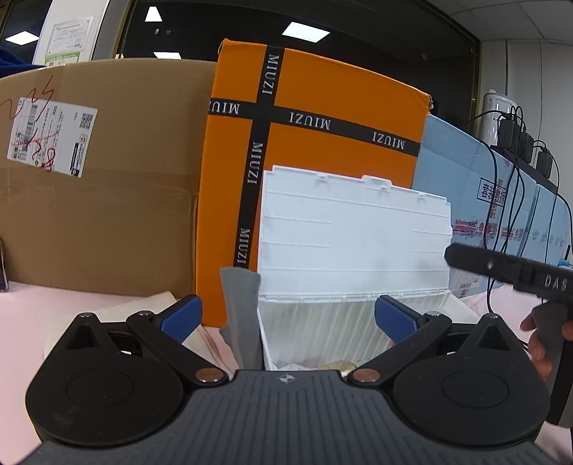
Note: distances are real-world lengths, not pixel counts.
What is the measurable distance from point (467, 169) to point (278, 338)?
346mm

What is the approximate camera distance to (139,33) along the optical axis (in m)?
2.263

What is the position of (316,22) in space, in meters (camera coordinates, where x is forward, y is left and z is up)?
(2.462, -0.345, 2.524)

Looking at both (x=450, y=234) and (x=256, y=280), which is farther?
(x=450, y=234)

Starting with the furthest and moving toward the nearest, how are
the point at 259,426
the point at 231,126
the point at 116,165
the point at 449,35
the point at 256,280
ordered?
the point at 449,35 → the point at 116,165 → the point at 231,126 → the point at 256,280 → the point at 259,426

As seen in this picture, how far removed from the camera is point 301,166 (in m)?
0.227

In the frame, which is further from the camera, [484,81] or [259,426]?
[484,81]

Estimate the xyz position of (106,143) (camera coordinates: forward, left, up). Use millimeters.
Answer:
(220, 187, 94)

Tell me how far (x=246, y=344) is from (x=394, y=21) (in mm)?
3267

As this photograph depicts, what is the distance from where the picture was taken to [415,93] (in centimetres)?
21.1

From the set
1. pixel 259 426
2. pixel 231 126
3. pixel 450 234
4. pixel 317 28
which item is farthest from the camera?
pixel 317 28

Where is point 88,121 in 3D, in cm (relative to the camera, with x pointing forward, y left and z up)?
(20.5, 20.9, 11.7)

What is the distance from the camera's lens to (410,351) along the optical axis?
0.229 ft

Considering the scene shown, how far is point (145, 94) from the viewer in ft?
0.708

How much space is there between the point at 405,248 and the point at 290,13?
3.291 meters

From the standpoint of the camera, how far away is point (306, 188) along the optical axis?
21.1cm

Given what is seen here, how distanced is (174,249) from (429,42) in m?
3.465

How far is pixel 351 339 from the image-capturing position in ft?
0.767

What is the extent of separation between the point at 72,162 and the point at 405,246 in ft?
1.165

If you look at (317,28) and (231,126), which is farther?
(317,28)

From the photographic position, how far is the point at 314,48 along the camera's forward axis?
121.13 inches

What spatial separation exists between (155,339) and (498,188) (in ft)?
1.744

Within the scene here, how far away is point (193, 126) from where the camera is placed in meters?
0.241
